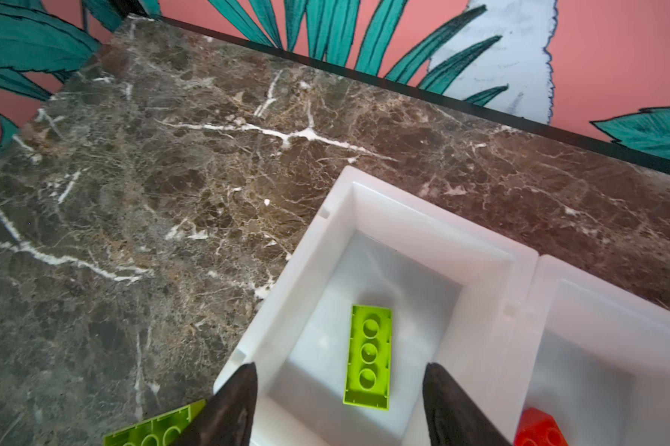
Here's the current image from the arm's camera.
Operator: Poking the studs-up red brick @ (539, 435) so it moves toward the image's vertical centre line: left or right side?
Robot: right
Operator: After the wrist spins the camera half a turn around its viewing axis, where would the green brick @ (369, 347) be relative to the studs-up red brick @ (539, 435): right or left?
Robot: right
